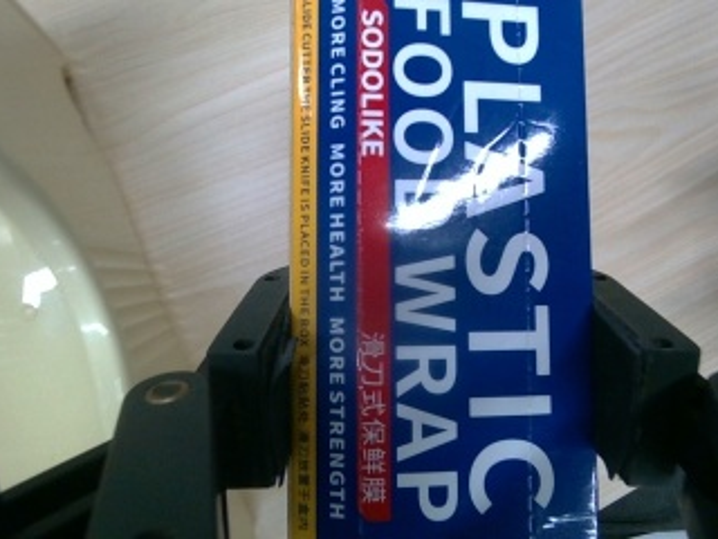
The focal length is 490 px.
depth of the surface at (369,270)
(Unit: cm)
approx. 8.5cm
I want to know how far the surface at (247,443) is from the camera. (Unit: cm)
approx. 7.5cm
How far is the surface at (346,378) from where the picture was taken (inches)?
approx. 3.3in
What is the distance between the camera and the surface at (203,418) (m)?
approx. 0.062m
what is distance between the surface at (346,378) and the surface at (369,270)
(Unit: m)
approx. 0.019m
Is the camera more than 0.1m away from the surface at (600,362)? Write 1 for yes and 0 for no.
0
